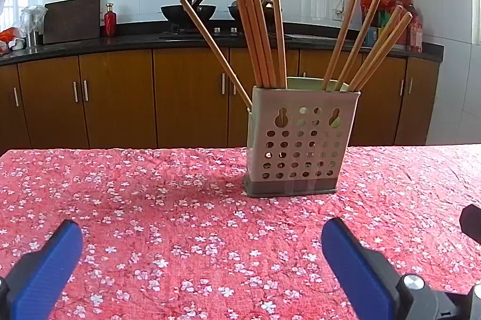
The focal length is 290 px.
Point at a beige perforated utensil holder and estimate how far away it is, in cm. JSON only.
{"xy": [299, 127], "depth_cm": 32.7}
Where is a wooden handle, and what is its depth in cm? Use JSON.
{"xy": [281, 46], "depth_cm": 27.3}
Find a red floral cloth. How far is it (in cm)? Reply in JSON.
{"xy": [202, 316], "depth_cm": 20.3}
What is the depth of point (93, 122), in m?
1.455
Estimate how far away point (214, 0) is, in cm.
179.2
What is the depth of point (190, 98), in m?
1.461
